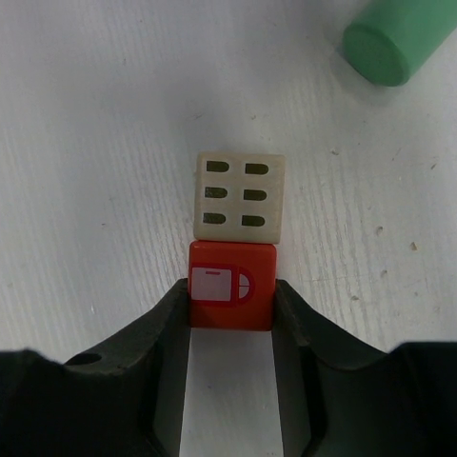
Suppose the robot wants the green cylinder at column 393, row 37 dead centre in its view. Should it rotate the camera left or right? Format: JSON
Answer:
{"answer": "right"}
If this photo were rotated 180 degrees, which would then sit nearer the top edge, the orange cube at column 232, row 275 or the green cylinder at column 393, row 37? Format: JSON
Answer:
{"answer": "the orange cube"}
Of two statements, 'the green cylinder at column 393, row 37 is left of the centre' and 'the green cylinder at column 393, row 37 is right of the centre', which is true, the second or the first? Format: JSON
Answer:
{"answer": "the second"}
